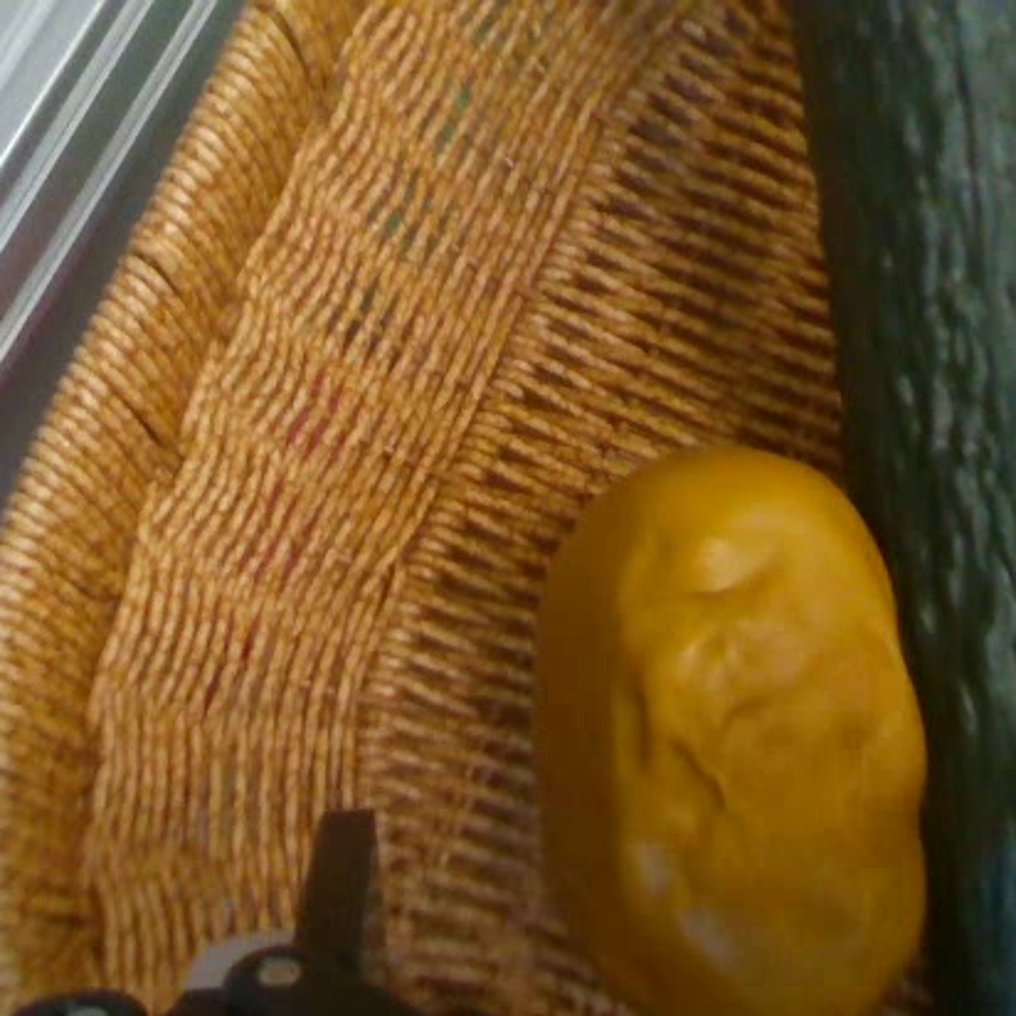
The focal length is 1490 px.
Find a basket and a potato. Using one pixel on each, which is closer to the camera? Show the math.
Basket: at (257, 570), depth ≈ 27.0 cm
Potato: at (731, 753), depth ≈ 21.4 cm
Comparison: 21.4 < 27.0
Closer to the camera: potato
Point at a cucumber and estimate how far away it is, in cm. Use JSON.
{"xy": [962, 494], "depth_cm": 22.4}
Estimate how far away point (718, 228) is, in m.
0.291
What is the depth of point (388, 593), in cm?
28.1
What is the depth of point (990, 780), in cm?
22.2
